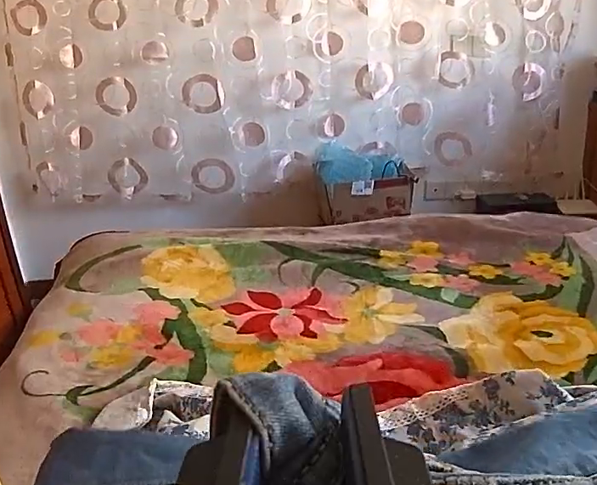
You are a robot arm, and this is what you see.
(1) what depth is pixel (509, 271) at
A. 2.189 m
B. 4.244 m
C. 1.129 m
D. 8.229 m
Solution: C
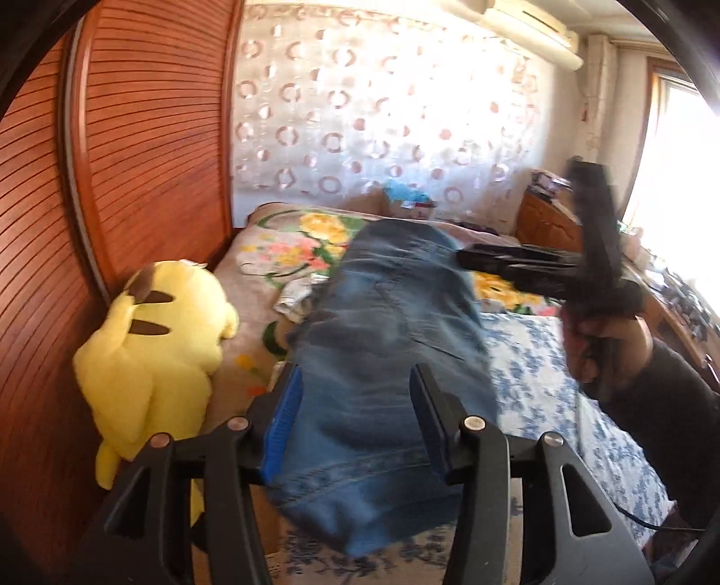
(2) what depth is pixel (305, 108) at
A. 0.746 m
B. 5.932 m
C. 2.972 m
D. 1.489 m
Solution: D
